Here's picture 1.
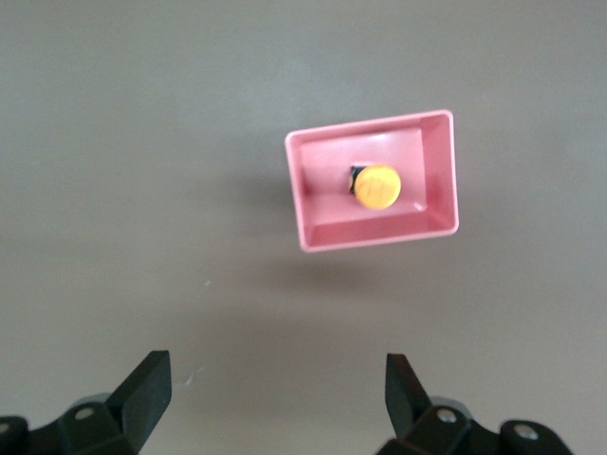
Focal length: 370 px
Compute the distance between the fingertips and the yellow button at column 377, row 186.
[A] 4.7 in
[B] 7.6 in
B
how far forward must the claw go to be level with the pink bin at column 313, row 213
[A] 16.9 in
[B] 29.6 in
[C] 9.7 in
C
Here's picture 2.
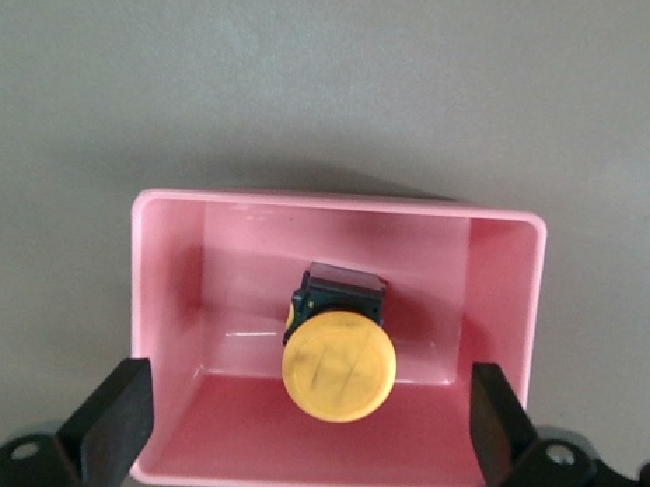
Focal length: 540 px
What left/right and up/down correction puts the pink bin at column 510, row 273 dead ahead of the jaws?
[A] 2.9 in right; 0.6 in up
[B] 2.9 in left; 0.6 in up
A
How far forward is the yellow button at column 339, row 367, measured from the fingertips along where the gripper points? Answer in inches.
0.6 in.
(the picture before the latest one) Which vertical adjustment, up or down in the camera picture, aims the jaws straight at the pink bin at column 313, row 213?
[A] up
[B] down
A
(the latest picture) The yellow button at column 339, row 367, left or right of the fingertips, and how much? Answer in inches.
0.3 in right.
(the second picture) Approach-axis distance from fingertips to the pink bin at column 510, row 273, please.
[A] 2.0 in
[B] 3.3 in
A
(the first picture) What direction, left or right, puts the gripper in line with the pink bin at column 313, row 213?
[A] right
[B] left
A
